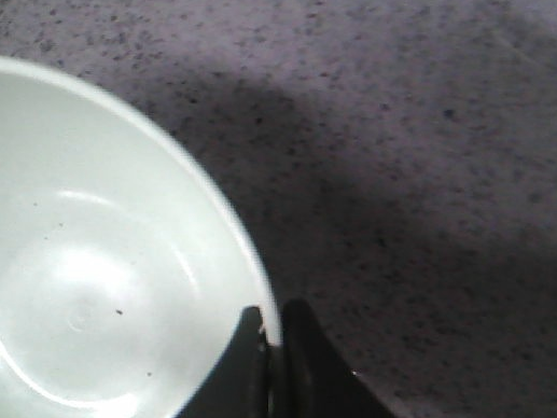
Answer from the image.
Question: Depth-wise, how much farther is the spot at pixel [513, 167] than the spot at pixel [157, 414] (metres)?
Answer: Estimated 0.028 meters.

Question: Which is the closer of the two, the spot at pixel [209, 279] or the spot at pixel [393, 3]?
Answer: The spot at pixel [209, 279] is nearer the lens.

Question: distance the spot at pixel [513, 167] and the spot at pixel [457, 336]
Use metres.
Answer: About 0.060 meters.

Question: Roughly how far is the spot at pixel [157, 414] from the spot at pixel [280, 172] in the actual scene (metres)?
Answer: That's roughly 0.089 meters.

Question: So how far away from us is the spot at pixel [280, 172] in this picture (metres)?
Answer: The spot at pixel [280, 172] sits about 0.191 meters away.

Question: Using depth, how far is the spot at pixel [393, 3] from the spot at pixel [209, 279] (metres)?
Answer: Approximately 0.117 meters.

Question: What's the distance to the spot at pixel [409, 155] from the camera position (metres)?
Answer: Its depth is about 0.185 meters.

